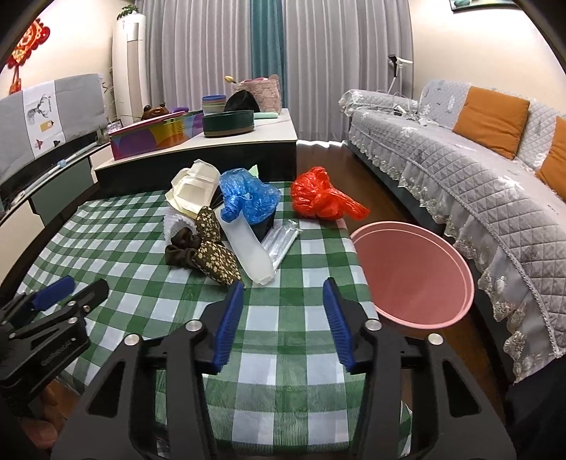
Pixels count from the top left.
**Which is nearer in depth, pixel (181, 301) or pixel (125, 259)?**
pixel (181, 301)

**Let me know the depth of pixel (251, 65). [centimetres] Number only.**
161.8

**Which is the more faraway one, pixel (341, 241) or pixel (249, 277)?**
pixel (341, 241)

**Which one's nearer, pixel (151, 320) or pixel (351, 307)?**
pixel (351, 307)

